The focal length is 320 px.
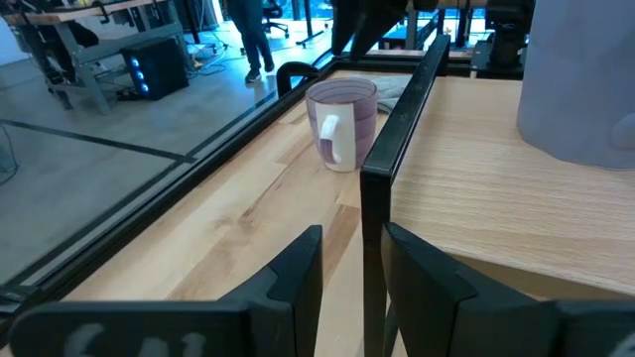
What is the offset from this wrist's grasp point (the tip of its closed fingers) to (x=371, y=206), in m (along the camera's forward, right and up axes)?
(0.013, 0.009, 0.009)

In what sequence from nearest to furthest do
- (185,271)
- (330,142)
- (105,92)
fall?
(185,271)
(330,142)
(105,92)

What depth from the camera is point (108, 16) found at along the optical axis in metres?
2.748

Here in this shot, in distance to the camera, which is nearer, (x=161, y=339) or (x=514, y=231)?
(x=161, y=339)

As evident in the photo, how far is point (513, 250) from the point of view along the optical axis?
0.394ft

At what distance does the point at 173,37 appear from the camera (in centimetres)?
311.1

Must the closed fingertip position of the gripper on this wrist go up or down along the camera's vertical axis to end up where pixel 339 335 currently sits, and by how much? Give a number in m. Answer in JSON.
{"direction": "down", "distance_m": 0.101}

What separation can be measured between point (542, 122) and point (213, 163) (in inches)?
15.64

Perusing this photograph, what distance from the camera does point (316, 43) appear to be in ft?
13.241

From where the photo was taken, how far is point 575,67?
148mm

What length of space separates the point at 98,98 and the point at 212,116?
108.8 cm

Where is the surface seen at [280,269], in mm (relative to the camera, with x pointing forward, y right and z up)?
(72, -9, -20)

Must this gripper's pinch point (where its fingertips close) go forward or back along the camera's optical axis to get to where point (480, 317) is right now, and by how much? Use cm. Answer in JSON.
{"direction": "back", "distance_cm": 5.9}

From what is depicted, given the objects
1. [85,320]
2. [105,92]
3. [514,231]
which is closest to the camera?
[85,320]

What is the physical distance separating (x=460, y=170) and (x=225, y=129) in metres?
2.452

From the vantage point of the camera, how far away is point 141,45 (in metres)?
2.860

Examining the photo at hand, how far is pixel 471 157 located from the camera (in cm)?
17.2

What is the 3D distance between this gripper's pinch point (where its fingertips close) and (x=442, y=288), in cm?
4.8

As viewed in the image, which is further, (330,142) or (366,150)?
(366,150)

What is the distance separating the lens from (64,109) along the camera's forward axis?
121.25 inches

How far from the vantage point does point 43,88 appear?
3616 millimetres

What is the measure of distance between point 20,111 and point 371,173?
428.1 cm

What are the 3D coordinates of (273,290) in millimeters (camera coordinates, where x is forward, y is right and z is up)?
(62, -9, -21)

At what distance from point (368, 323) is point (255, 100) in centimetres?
286.2

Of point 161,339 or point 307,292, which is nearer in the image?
point 161,339

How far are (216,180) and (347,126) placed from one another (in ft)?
0.642

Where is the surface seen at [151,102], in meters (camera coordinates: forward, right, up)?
(3.019, -1.602, 0.747)
